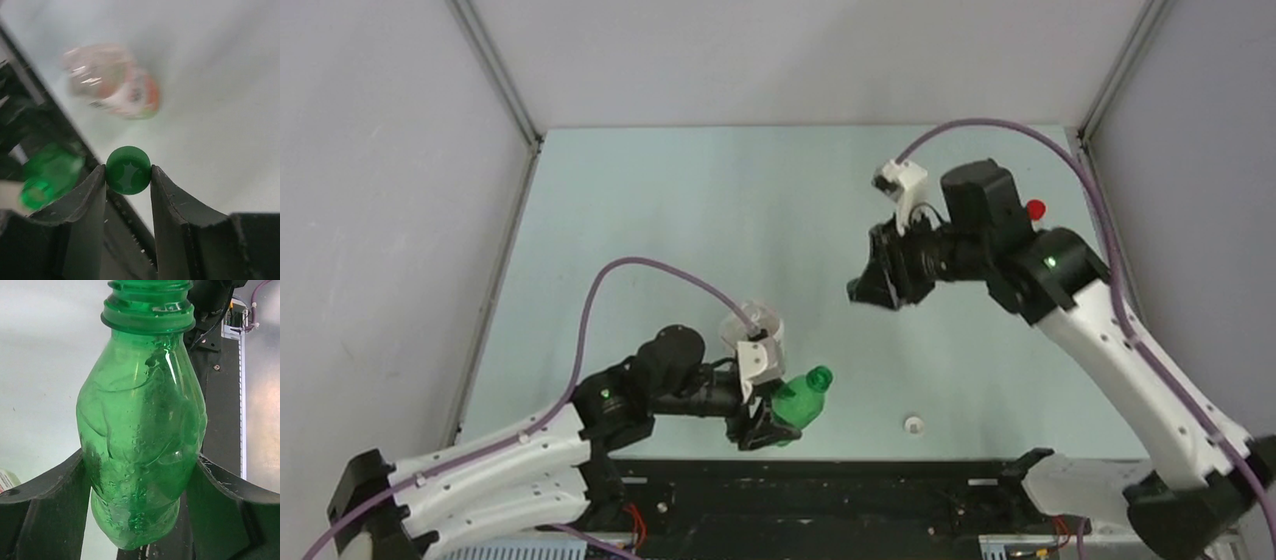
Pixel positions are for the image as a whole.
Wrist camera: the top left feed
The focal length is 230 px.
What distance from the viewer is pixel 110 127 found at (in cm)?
46.6

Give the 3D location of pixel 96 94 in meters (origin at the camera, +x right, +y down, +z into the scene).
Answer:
(-0.054, -0.055, 0.275)

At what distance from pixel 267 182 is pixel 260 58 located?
0.204m

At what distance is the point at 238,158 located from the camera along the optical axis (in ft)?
1.263

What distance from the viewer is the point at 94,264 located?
0.082 m

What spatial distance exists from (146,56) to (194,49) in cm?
9.2

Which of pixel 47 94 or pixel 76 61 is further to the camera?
pixel 47 94

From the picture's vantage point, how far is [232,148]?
38.9cm

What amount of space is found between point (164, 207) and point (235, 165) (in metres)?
0.340

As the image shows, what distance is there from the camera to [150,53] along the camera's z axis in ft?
1.465

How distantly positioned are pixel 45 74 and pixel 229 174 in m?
0.454

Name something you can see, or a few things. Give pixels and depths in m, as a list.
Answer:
- green cap [128, 169]: 0.137 m

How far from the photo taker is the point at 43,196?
0.219 m

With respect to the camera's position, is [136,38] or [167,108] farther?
[136,38]

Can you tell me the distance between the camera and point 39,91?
53.2 centimetres

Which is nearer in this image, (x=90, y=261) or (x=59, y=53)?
(x=90, y=261)

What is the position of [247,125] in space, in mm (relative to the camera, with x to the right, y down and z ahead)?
(178, -24, 384)

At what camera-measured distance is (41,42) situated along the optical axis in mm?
539
